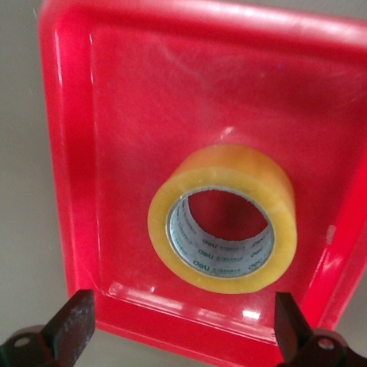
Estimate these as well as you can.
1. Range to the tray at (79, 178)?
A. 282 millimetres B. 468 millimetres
A
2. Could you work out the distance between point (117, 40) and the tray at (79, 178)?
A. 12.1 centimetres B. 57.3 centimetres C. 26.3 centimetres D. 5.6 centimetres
A
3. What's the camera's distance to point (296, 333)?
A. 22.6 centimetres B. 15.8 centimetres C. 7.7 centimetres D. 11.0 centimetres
D
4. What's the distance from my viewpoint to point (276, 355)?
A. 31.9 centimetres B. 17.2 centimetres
A
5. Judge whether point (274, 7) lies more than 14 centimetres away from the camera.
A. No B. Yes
B
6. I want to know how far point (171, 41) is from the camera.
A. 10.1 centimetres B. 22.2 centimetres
B
